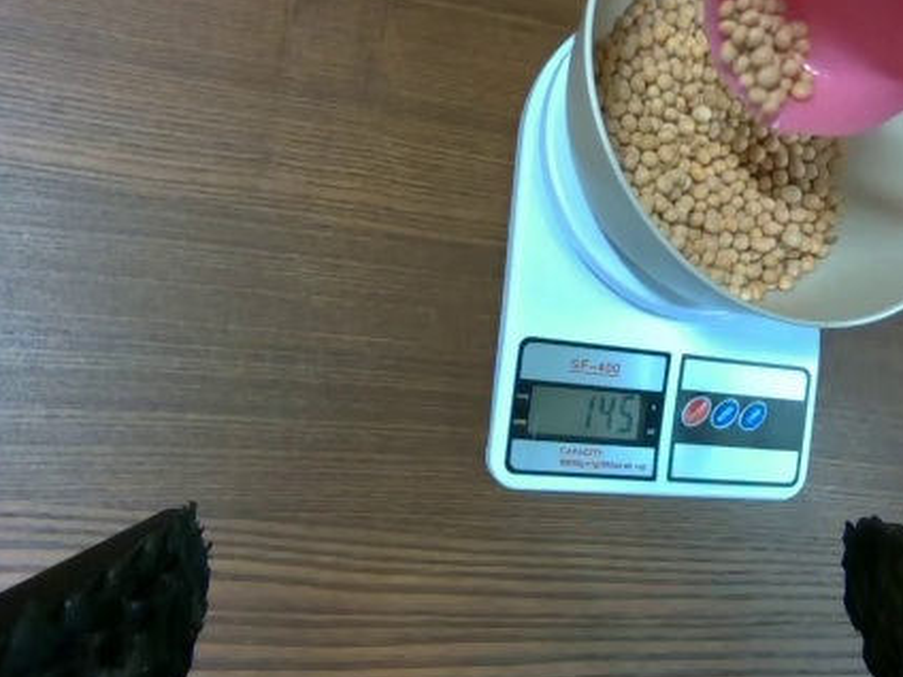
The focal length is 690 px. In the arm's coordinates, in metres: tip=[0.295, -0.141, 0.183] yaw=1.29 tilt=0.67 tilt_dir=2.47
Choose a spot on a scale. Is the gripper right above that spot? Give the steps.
Scale: pixel (652, 384)
Spot straight below the gripper: (400, 460)
Gap right in the image ≈ 0.103 m
Gap up in the image ≈ 0.033 m
Image right, in the arm's axes = (cos(yaw), sin(yaw)) = (cos(1.29), sin(1.29)) = (0.277, 0.961)
Image up, in the arm's axes = (-sin(yaw), cos(yaw)) = (-0.961, 0.277)
Move = gap right × image right + gap up × image up = 0.103 × (0.277, 0.961) + 0.033 × (-0.961, 0.277) = (-0.003, 0.108) m
Goal = tip + move = (0.295, -0.141) + (-0.003, 0.108) = (0.292, -0.033) m
Length of the move = √((-0.003)² + 0.108²) = 0.108 m
Lined up (within 0.02 m)? 0.108 ≥ 0.02, so no
